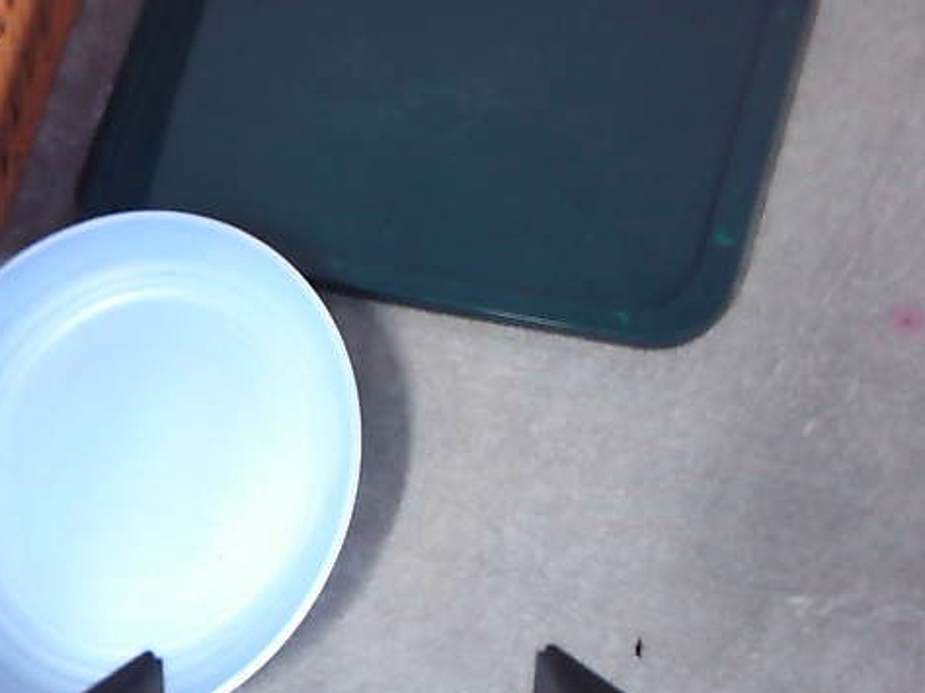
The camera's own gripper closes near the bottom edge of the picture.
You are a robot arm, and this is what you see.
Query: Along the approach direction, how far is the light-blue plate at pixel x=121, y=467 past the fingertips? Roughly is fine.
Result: It's 22 centimeters.
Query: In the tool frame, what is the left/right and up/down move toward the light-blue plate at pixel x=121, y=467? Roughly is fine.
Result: Shift 9 centimeters left and 5 centimeters down.
